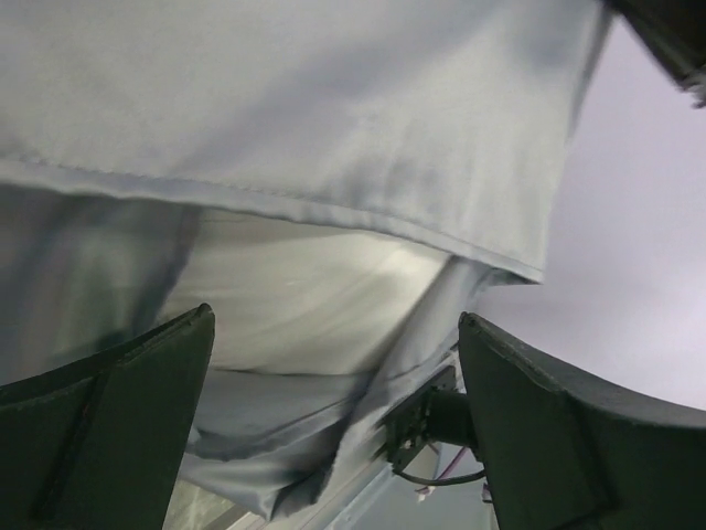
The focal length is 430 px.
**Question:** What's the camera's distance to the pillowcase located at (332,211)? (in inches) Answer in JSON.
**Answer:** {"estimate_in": 4.7}

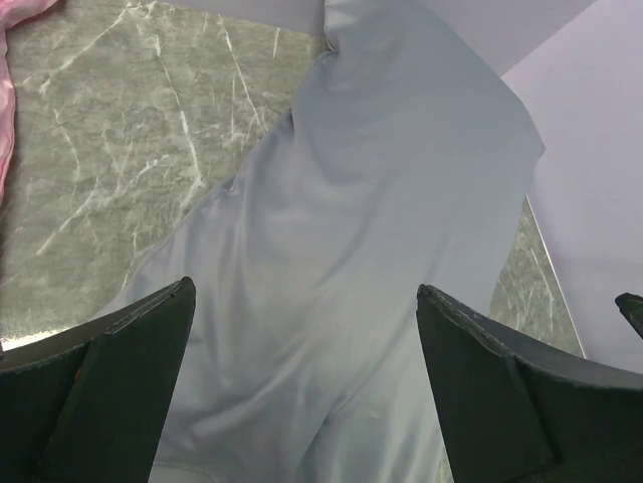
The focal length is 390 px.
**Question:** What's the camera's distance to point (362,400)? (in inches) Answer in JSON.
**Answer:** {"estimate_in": 11.5}

